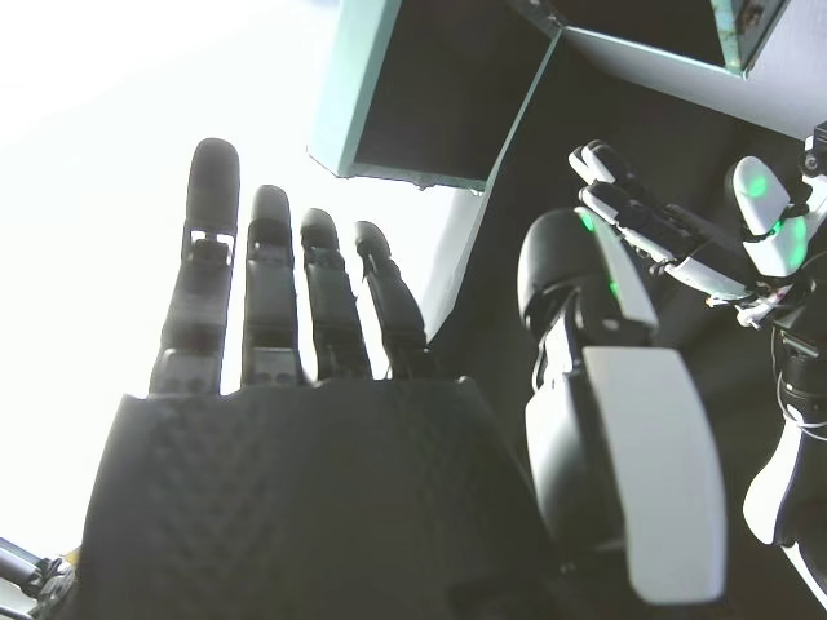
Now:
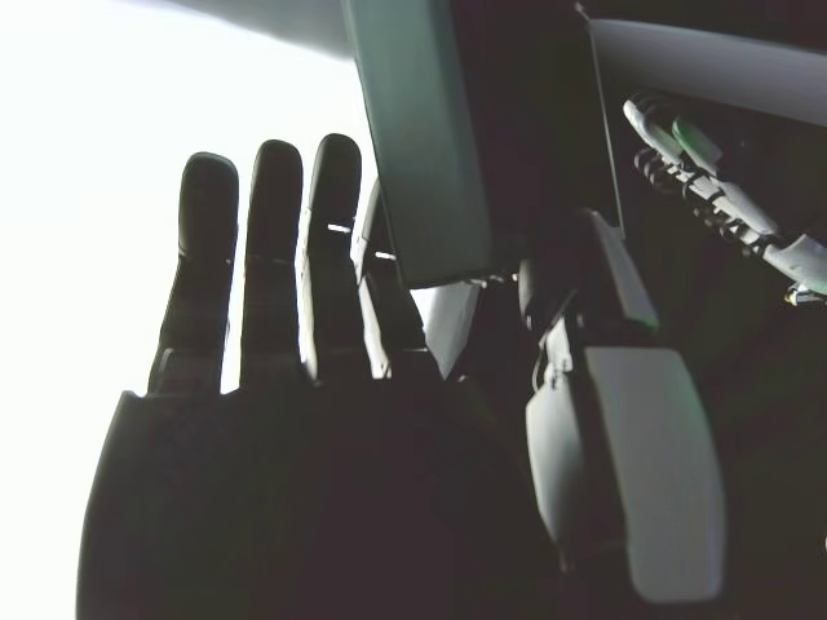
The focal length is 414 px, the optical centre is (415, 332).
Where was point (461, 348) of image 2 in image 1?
[449, 311]
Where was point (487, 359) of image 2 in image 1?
[470, 324]
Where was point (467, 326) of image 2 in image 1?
[454, 291]
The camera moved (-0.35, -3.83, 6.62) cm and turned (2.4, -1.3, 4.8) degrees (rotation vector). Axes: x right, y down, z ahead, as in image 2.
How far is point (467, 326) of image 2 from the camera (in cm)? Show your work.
Match in image 1: (454, 291)
Lens distortion: small
With the camera's turn undone = (454, 291) rotated by (-2.4, 1.3, -4.8) degrees = (460, 305)
Parallax in y = 305 − 326 = -21 px
Pixels from centre = 305 − 332 = -27 px
Depth = (focal length × move down − pixels from centre × move ahead) / parallax = (414 × (-3.83) − (-27) × 6.62) / (-21) = (-1585.62 − (-178.74)) / (-21) = -1406.88 / (-21) = 67.0 cm
